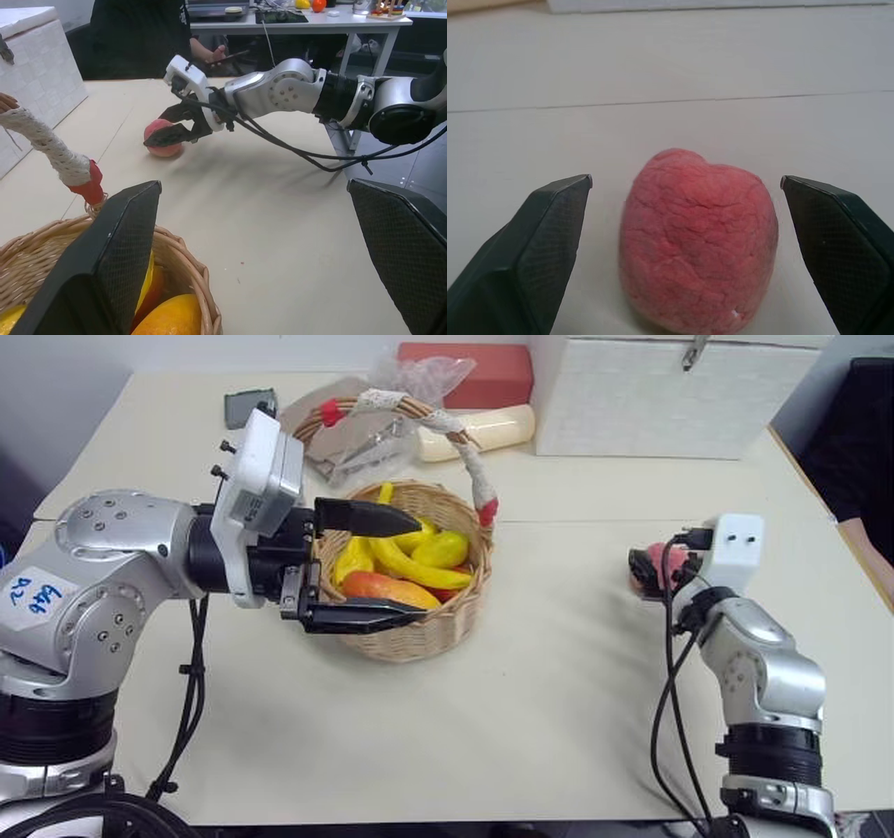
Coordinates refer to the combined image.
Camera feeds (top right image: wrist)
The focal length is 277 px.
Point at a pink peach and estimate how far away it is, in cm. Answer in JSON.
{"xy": [699, 247], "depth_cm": 7.5}
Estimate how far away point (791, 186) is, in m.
0.086
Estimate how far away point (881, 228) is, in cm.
6.1
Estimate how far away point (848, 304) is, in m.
0.064
